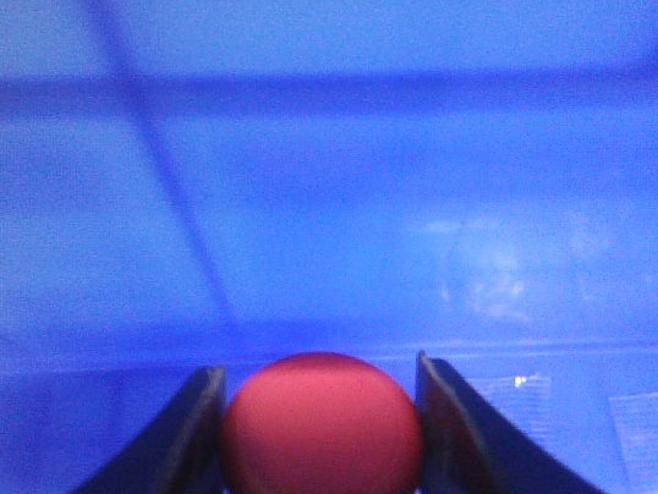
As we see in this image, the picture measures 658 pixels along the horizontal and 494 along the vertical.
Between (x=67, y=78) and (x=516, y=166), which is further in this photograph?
(x=516, y=166)

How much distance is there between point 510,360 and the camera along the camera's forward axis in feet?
0.642

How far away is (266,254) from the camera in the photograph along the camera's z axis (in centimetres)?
13.4

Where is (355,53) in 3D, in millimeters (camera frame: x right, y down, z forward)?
(4, -26, 82)

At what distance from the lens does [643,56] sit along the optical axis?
0.086m

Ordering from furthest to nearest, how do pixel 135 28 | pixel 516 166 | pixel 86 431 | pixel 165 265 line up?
1. pixel 86 431
2. pixel 165 265
3. pixel 516 166
4. pixel 135 28

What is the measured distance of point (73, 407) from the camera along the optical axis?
185 mm

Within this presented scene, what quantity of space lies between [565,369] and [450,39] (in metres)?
0.144

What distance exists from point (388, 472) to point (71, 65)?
79 mm

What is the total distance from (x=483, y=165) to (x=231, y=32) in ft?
0.166

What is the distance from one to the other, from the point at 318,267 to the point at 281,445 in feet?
0.157

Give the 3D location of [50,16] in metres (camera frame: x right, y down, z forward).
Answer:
(-0.035, -0.029, 0.075)

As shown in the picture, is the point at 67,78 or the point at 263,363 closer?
the point at 67,78

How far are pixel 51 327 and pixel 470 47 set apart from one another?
0.141 m

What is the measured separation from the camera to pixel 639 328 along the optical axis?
183 mm

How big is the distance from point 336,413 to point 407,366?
8.8 centimetres

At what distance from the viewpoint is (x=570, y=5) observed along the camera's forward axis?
0.254ft

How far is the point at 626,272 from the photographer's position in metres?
0.147

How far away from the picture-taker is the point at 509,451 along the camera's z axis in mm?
82

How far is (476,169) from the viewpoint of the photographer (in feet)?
0.352

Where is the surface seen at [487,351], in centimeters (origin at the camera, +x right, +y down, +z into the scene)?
(5.1, 3.3, 19.5)

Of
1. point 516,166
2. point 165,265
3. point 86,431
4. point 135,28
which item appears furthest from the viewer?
point 86,431

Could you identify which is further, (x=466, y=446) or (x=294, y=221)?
(x=294, y=221)
